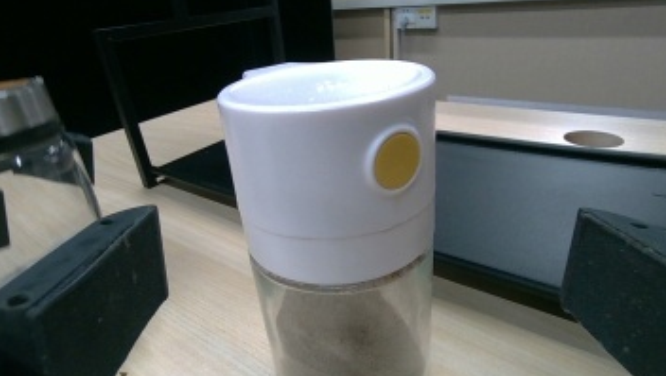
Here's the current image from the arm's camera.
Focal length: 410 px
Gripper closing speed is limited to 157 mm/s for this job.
The surface at <207, 261> and the surface at <483, 155>: which one is nearer to the camera?

The surface at <207, 261>

What is the depth value of the surface at <392, 163>, in centimetres?

Roughly 9.9 cm

Say whether the surface at <390, 91> is located less than 20 cm from the camera that shot this. Yes or no?

Yes

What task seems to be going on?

The gripper seems to be lining up to grasp the container between its jaws.

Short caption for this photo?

White-topped clear container between gripper jaws

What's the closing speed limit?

The gripper closing speed limit is 157 mm/s.

How big is the depth gap between the surface at <466, 110> and the shaker at <349, 342>, in centimetres?

Roughly 37.5 cm

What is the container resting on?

A light wood-look table

